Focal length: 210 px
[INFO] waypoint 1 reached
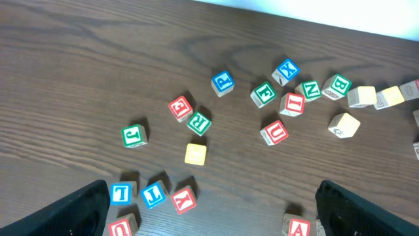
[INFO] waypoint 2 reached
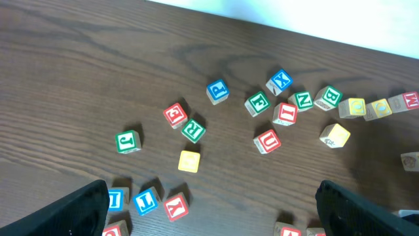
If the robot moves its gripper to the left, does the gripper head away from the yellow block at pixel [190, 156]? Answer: nope
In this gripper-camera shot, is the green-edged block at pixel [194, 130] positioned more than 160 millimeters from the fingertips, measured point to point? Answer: yep
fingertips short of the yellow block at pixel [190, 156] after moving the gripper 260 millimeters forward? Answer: nope
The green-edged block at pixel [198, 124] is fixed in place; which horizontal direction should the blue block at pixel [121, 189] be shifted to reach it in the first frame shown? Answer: right
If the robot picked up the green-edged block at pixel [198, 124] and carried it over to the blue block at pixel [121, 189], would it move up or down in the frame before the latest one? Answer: down
